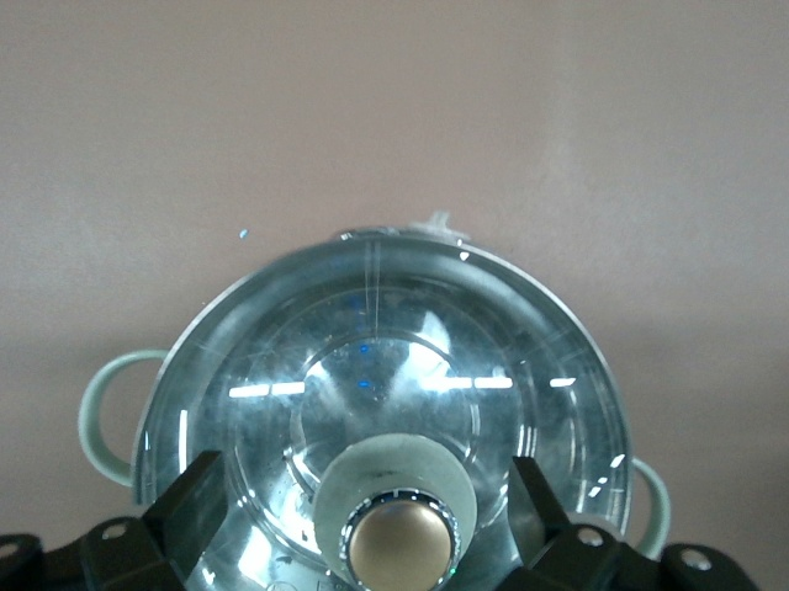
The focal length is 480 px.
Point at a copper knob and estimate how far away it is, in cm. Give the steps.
Location: (397, 544)
Edges: (349, 545), (451, 545)
Apparent size = 451 - 349 = 102 px
Physical size ≈ 3.7 cm
Distance = focal length · physical size / apparent size = 480 · 3.7 / 102 = 17.4 cm
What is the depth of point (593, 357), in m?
0.224
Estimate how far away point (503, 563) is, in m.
0.224
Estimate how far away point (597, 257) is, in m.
0.377
